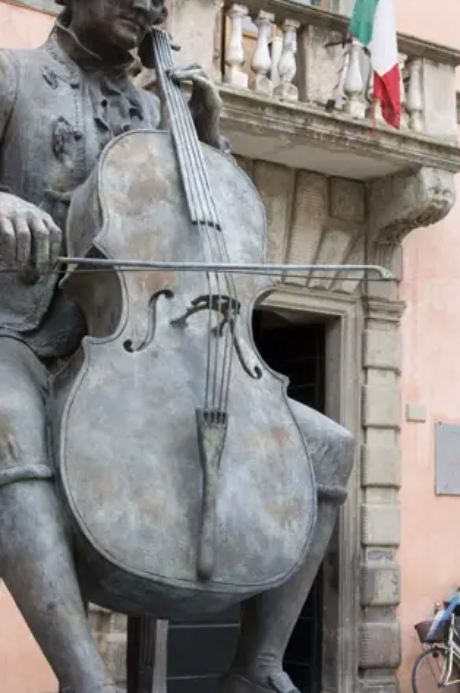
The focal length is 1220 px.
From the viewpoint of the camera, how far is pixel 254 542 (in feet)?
6.82

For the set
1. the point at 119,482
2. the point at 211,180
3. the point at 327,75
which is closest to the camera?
the point at 119,482

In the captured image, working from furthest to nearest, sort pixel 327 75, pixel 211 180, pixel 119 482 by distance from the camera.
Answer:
pixel 327 75 > pixel 211 180 > pixel 119 482

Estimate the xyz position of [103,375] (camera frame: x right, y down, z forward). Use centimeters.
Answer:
(-22, 5, 207)

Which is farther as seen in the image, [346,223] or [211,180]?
[346,223]

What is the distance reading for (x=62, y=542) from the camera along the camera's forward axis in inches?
79.5

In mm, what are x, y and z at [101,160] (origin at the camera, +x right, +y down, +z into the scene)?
(-237, -344, 2246)

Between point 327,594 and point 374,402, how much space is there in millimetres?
1322

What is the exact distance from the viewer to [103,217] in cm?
219

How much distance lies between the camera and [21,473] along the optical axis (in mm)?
2044

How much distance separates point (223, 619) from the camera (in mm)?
8076

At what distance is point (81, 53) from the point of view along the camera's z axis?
2.65 m

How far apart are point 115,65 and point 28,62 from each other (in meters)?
0.20

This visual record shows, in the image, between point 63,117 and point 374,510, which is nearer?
point 63,117

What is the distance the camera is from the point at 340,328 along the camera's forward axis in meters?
8.38

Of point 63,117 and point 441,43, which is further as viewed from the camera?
point 441,43

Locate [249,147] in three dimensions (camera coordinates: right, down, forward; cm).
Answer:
(13, -127, 777)

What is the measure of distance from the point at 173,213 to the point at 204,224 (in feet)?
0.20

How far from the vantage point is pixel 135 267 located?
7.02 ft

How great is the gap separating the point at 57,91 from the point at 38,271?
61cm

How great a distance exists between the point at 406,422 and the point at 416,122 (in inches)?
81.3

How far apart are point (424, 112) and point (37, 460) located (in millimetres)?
6708

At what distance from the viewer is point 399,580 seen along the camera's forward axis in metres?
8.26
